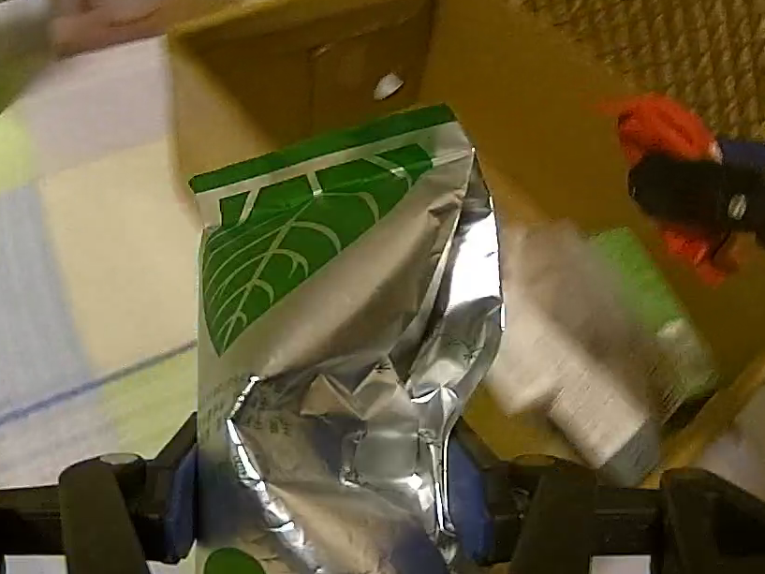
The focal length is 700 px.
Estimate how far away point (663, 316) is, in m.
0.360
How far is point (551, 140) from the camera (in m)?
0.446
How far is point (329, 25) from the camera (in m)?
0.435
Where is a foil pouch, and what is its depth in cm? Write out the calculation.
Position in the image: (351, 312)
Endpoints: (199, 365), (491, 362)
Span in pixels = sqrt((491 - 199)^2 + (365 - 362)^2) = 292 px
Real span: about 5.5 cm
Depth = focal length * real span / span in pixels = 700 * 5.5 / 292 = 13.2 cm
